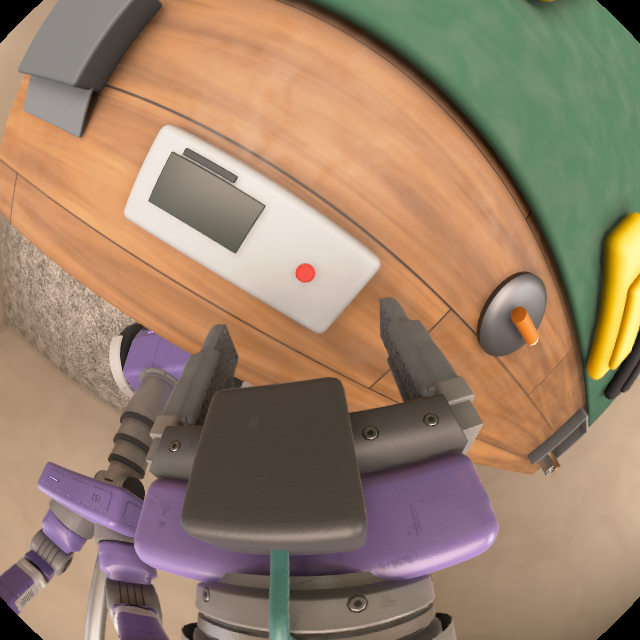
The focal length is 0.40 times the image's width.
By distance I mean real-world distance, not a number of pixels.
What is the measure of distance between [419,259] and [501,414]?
39.6cm

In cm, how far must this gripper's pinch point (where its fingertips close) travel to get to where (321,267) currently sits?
6.5

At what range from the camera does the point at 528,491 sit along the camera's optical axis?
1416 millimetres

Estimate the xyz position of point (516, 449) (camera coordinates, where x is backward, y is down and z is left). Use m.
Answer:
(-0.521, 0.379, -0.576)

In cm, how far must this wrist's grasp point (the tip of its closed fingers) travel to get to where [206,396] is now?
7.2

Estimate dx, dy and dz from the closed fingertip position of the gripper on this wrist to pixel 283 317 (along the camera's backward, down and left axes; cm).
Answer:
(-9.1, -0.9, 2.6)

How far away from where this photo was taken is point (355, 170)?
0.598ft

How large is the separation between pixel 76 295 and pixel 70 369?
0.75m

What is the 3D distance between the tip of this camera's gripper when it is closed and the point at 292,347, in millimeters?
115

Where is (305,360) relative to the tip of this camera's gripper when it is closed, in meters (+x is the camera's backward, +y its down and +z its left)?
(-0.121, 0.039, 0.006)

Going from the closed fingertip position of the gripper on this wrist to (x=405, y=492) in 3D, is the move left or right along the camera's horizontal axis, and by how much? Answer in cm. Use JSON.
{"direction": "right", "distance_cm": 2.9}

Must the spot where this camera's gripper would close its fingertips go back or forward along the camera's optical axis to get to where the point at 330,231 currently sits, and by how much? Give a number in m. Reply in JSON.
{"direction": "forward", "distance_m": 0.028}

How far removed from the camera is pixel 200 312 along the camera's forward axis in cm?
24.0

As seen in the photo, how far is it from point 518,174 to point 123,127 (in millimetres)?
368

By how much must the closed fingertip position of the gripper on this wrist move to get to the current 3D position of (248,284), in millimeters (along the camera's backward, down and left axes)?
(-46, -35, 49)

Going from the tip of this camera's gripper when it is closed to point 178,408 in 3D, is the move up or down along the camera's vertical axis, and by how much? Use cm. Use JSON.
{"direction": "down", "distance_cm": 3.1}

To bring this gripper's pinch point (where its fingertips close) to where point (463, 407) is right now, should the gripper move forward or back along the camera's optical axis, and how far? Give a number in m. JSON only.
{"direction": "back", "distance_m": 0.083}

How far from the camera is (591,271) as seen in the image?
20.8 centimetres

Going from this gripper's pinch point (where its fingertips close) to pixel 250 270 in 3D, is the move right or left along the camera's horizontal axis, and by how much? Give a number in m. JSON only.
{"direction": "left", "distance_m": 0.046}

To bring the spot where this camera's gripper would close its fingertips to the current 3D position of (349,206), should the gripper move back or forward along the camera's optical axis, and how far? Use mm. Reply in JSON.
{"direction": "forward", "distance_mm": 40}
